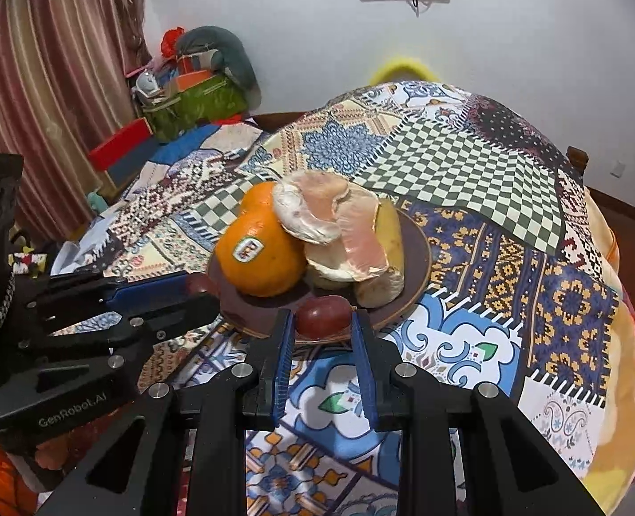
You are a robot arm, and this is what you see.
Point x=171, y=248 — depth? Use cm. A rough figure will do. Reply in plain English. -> The camera sees point x=171, y=248 at a depth of 27 cm.
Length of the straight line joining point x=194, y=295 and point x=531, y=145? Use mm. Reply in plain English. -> The distance of point x=194, y=295 from point x=531, y=145 is about 505 mm.
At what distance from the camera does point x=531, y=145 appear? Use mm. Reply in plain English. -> Seen from the camera, point x=531, y=145 lies at a depth of 324 mm.
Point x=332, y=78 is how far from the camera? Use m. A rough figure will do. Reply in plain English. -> The camera sees point x=332, y=78 at a depth of 1.22 m.
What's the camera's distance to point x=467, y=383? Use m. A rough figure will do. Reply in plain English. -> Relative to the camera, point x=467, y=383 sits at a depth of 0.14 m.
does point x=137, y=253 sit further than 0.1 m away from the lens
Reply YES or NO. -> YES.
